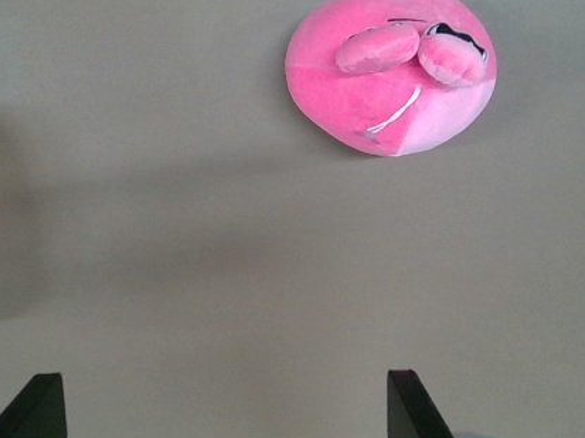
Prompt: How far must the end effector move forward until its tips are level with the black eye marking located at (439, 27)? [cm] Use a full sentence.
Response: Ignoring sideways offset, the black eye marking located at (439, 27) is ahead of the fingertips along the tool axis by 27.4 centimeters.

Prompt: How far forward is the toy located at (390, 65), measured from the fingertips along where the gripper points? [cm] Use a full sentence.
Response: The approach depth from the fingertips to the toy located at (390, 65) is about 26.2 centimeters.

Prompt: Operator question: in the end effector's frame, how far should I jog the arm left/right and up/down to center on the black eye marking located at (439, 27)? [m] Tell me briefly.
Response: Move 0.150 meters to the right and 0.148 meters up.

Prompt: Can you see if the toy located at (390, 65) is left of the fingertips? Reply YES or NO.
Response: NO

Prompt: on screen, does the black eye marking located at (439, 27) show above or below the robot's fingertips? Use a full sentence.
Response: The black eye marking located at (439, 27) appears above the robot's fingertips in the image.

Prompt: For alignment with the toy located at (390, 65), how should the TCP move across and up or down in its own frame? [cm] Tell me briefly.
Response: Shift 10.9 centimeters to the right and 11.7 centimeters up.

